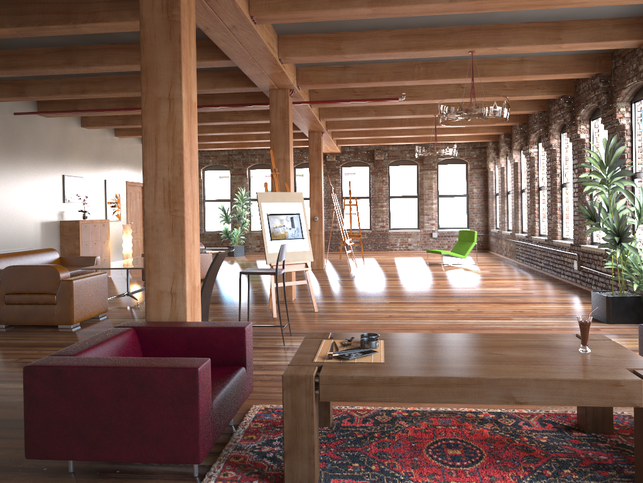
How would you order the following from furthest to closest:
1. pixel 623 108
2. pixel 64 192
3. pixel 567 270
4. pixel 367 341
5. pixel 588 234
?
pixel 64 192
pixel 567 270
pixel 588 234
pixel 623 108
pixel 367 341

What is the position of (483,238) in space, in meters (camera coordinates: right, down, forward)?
(4.90, 0.69, 16.80)

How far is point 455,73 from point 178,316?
18.6 ft

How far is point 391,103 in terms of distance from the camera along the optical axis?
952cm

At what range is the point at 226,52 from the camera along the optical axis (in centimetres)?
618

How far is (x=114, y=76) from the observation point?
833 cm

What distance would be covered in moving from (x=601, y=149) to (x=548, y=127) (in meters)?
1.98

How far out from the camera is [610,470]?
2.70 meters

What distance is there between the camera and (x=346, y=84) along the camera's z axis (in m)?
8.04

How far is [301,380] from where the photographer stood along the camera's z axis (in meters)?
2.56

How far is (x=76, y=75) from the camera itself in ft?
27.2

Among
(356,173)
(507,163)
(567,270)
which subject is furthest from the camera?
(356,173)

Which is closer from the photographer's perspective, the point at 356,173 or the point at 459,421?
the point at 459,421

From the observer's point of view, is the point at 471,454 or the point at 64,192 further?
the point at 64,192

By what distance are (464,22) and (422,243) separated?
11.3m

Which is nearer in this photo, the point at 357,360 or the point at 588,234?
the point at 357,360

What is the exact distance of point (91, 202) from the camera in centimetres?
1185

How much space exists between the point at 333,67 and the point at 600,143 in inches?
169

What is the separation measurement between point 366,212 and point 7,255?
10708 mm

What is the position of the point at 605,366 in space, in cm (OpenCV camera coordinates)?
(133, 70, 260)

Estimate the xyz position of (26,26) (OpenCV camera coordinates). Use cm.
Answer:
(-285, -182, 536)

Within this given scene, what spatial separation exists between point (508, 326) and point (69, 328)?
196 inches

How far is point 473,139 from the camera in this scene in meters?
14.9
